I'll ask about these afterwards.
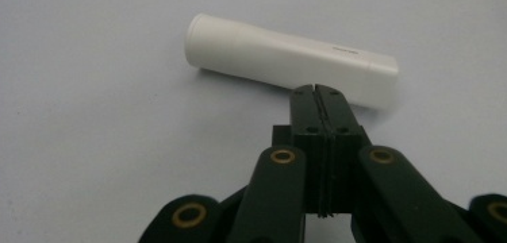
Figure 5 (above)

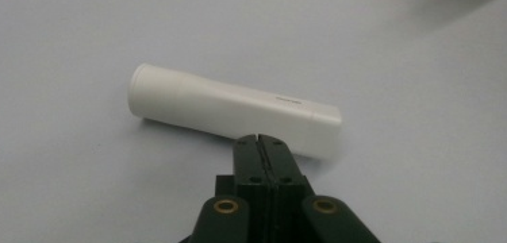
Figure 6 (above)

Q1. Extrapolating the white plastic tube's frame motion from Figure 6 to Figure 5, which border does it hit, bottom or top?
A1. Top.

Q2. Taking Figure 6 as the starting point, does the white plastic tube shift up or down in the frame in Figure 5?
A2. Up.

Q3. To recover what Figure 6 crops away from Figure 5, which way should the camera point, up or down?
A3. Down.

